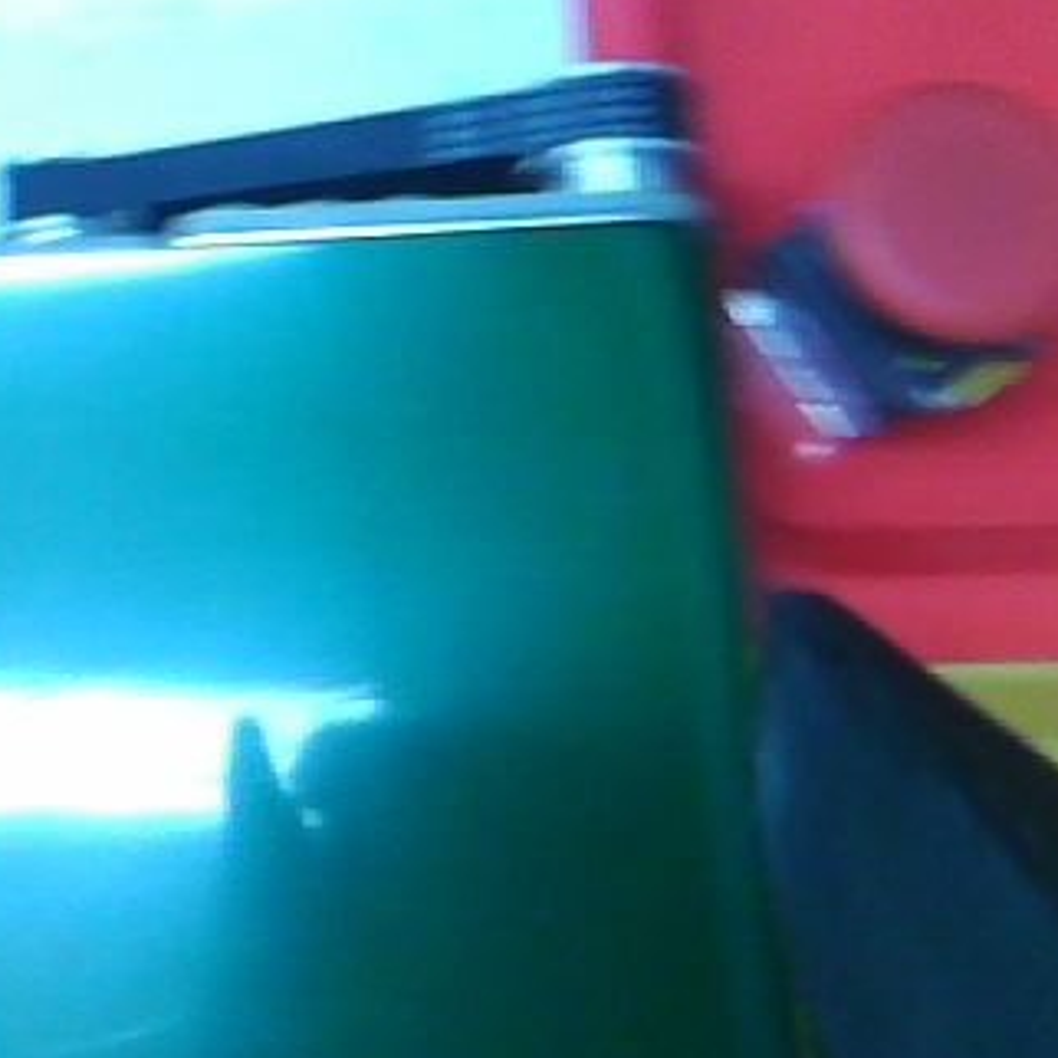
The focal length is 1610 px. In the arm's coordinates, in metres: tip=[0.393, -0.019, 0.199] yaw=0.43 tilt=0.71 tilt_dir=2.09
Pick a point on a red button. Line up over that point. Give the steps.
Red button: pixel (961, 225)
Where the gripper would land: (417, 805)
Error right in the image: about 0.080 m
Error up in the image: about 0.076 m
Image right, in the arm's axes = (cos(yaw), sin(yaw)) = (cos(0.43), sin(0.43)) = (0.909, 0.417)
Image up, in the arm's axes = (-sin(yaw), cos(yaw)) = (-0.417, 0.909)
Move = error right * image right + error up * image up = 0.080 * (0.909, 0.417) + 0.076 * (-0.417, 0.909) = (0.041, 0.102) m
Goal = tip + move = (0.393, -0.019) + (0.041, 0.102) = (0.434, 0.083) m
Length of the move = sqrt(0.041^2 + 0.102^2) = 0.110 m
Lined up before the move (within 0.02 m)? 0.110 >= 0.02, so no
